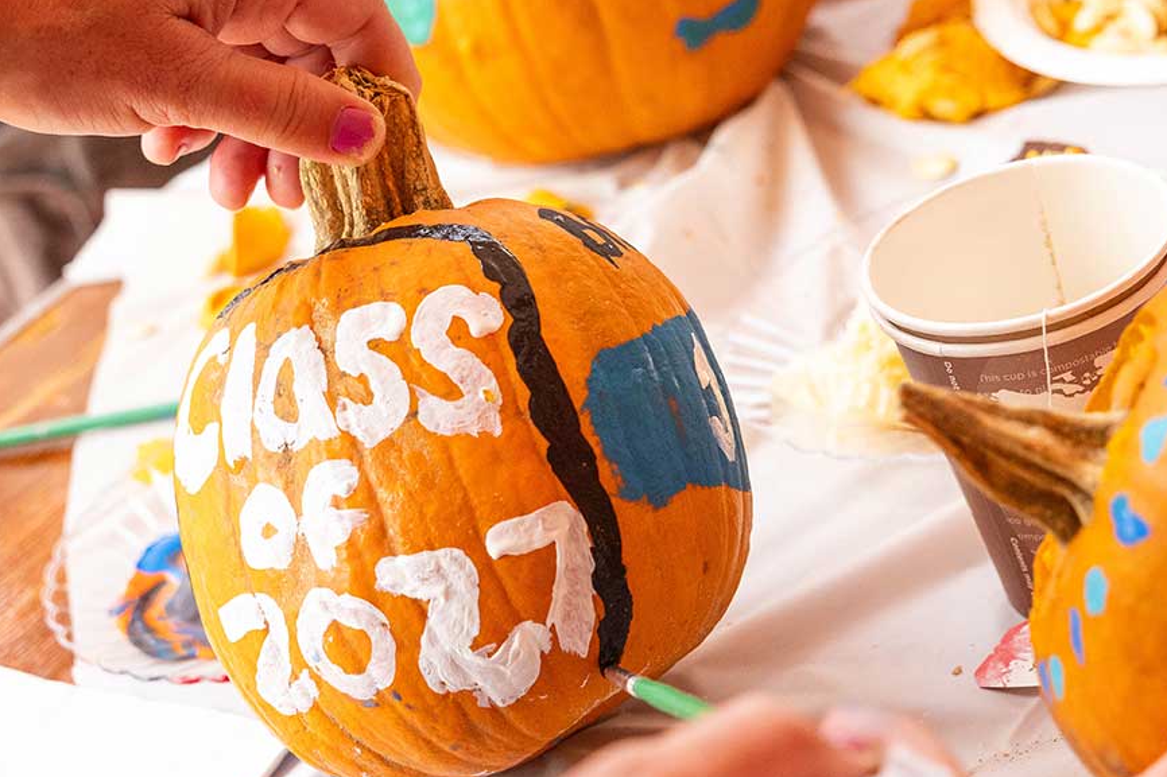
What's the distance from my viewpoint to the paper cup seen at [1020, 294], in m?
0.687
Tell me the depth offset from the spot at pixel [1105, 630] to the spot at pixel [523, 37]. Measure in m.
0.340
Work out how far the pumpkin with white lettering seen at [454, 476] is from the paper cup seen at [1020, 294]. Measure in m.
0.167
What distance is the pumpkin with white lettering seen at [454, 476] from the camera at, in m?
0.632
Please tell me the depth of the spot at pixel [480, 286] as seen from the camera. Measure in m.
0.645
